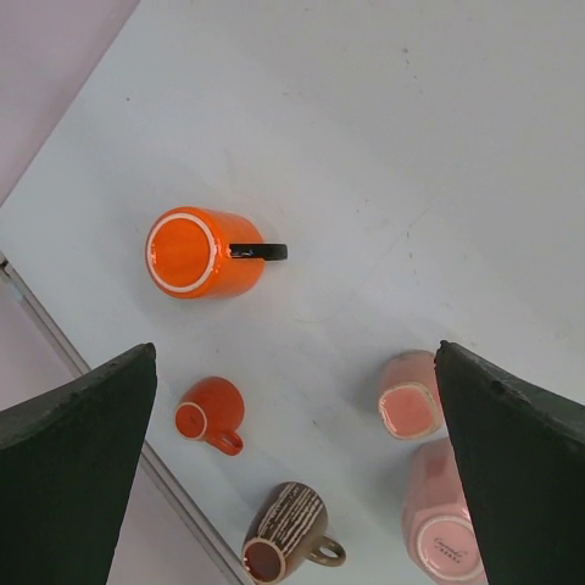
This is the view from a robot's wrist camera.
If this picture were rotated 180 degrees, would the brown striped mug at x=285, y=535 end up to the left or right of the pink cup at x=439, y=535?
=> right
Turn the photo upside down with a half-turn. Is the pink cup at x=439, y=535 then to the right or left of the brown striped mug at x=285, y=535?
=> left
